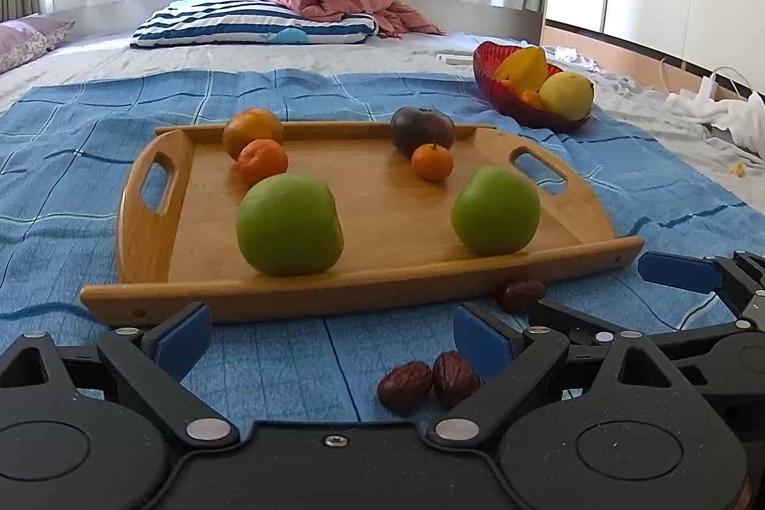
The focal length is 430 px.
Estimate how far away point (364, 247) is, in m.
0.277
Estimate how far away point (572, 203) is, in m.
0.317
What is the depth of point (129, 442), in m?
0.052
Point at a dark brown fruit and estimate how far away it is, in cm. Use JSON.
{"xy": [405, 385], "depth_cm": 16.8}
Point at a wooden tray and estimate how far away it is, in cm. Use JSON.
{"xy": [178, 254], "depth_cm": 25.5}
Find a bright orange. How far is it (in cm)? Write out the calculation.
Pixel: (263, 157)
Edge pixels: (236, 170), (284, 149)
Size in pixels = √((284 - 236)² + (170 - 149)²) = 52 px
Real size ≈ 4.0 cm
Distance = focal length · real size / size in pixels = 430 · 4.0 / 52 = 33.1 cm
